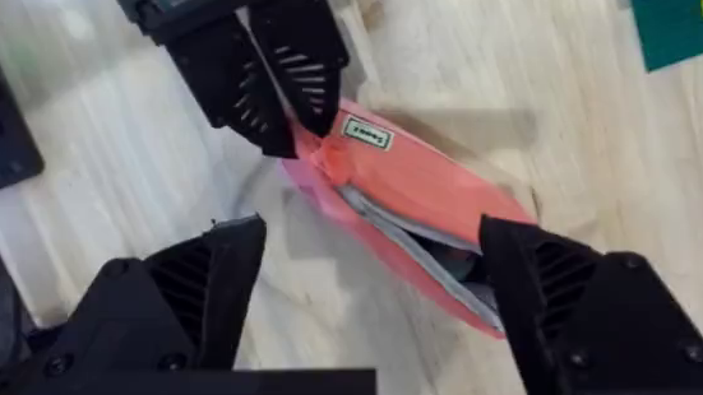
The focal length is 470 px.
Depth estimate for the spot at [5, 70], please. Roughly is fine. 39 centimetres.
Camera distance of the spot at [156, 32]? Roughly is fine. 22 centimetres.
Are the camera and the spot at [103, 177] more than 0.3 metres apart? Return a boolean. True
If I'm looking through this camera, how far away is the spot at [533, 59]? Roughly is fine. 37 centimetres.
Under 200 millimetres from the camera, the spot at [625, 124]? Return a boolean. False
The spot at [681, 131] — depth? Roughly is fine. 37 centimetres.
